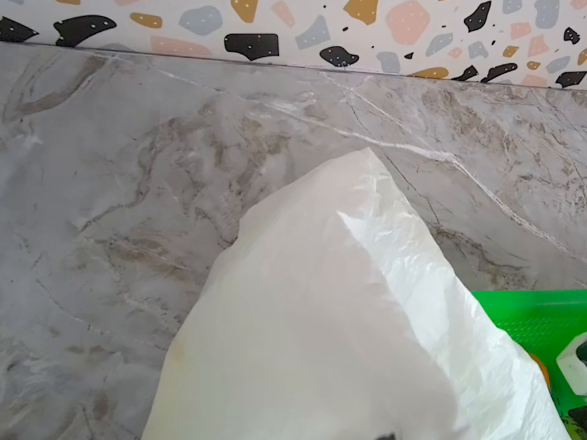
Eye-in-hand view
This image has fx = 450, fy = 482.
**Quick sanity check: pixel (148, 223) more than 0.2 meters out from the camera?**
Yes.

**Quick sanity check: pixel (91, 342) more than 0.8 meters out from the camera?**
No.

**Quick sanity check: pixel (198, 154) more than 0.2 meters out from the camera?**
Yes.

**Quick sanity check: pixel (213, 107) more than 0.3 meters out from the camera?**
Yes.

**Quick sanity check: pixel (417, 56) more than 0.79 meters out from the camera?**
No.

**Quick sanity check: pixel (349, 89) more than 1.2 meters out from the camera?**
No.

